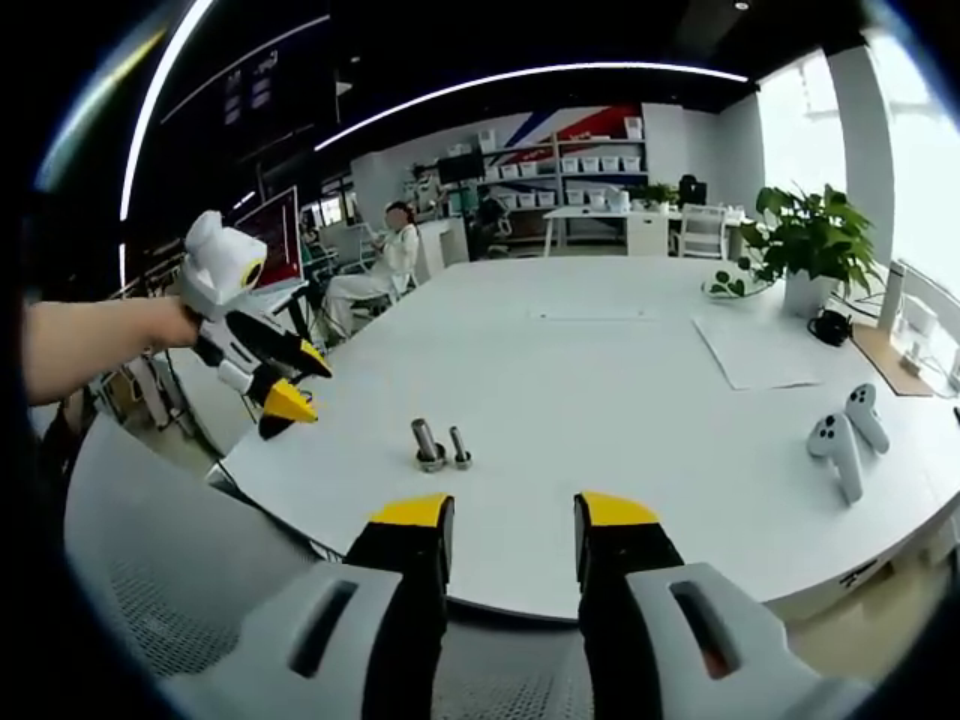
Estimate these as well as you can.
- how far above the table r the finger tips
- I'd estimate 17.3 centimeters.
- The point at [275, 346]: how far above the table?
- It's 20.0 centimeters up.
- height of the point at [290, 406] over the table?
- It's 16.3 centimeters up.
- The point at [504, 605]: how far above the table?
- It's 0.0 centimeters up.
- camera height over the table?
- It's 28.5 centimeters up.
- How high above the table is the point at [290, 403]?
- It's 16.6 centimeters up.
